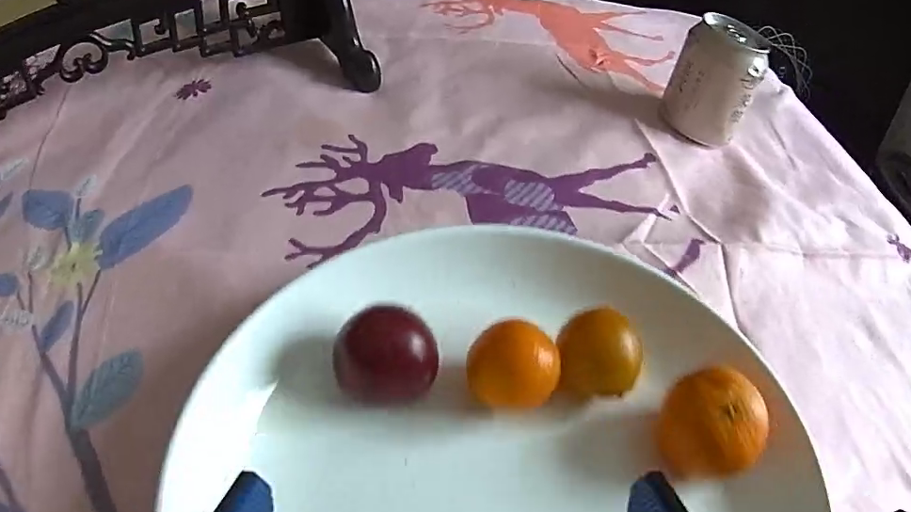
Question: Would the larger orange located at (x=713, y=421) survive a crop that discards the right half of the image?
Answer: no

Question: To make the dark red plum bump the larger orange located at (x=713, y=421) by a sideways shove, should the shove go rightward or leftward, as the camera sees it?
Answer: rightward

